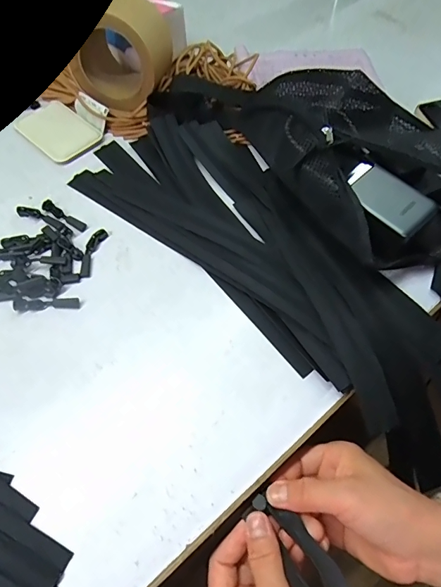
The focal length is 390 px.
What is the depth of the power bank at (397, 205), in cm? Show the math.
Endpoints: (351, 171), (424, 224)
Physical size ≈ 8.6 cm
Size in pixels = √((424 - 351)² + (224 - 171)²) = 90 px
Distance from the camera = focal length × physical size / size in pixels = 390 × 8.6 / 90 = 37.3 cm
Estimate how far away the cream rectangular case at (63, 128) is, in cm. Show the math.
Endpoints: (13, 122), (102, 137)
Physical size ≈ 11.1 cm
Size in pixels = √((102 - 13)² + (137 - 122)²) = 90 px
Distance from the camera = focal length × physical size / size in pixels = 390 × 11.1 / 90 = 48.1 cm
